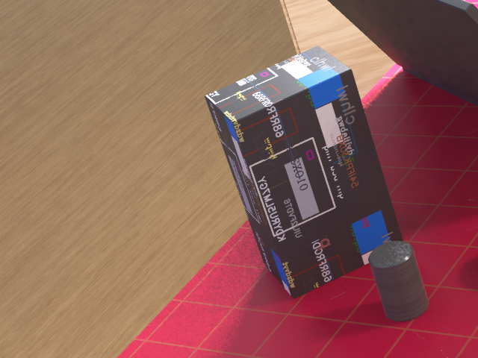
From the camera, how far is pixel [300, 288]?
(A) 45.5 inches (B) 90.1 inches (C) 352.9 inches (D) 178.3 inches
A
Does the cylinder located at [399, 280] fall at a range of less than 100 inches from the camera?
(A) Yes (B) No
A
How much distance separates the camera from the box located at [305, 168]?
(A) 70.9 inches (B) 44.1 inches
B
Give me the range from the camera to pixel [143, 292].
(A) 115.3 inches (B) 50.9 inches (C) 76.6 inches (D) 33.8 inches
A
I'm trying to tell which is farther from the camera, pixel [355, 19] or pixel [307, 262].
(A) pixel [307, 262] (B) pixel [355, 19]
B
How far back from the lens is pixel [417, 314]?
(A) 136.6 inches (B) 92.7 inches (C) 42.6 inches (D) 62.8 inches
C
